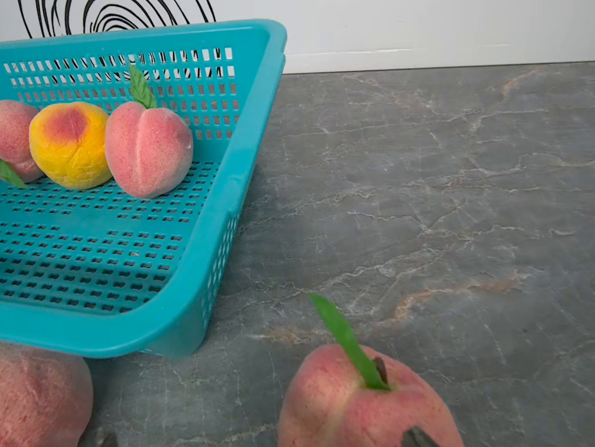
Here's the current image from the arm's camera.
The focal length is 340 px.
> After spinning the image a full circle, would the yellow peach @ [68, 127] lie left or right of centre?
left
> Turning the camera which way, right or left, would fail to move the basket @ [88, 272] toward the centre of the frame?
right
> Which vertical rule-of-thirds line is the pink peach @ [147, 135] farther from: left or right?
right
